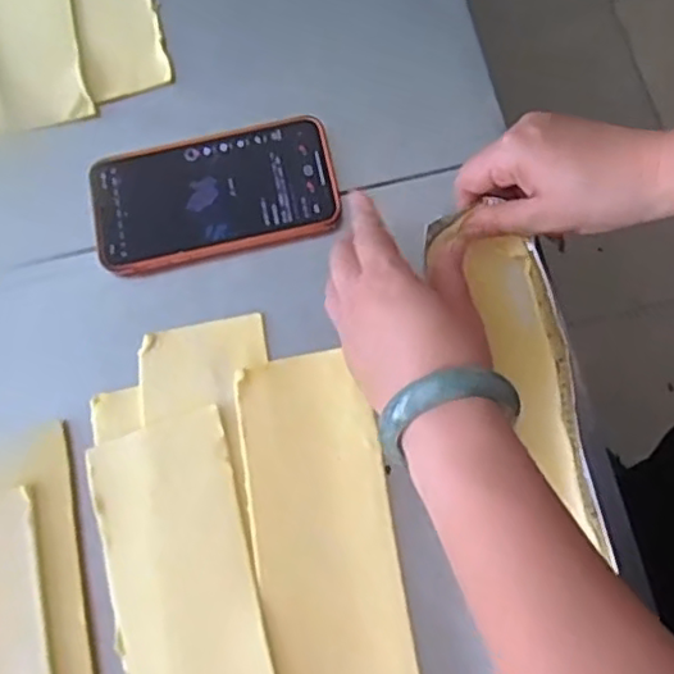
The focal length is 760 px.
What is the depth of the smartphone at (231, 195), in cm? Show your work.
Edge pixels: (94, 223), (334, 171)
Physical span across the view ≈ 16.5 cm
Apparent span = √((334 - 94)² + (223 - 171)²) = 246 px
Distance = focal length × physical span / apparent span = 760 × 16.5 / 246 = 51.0 cm
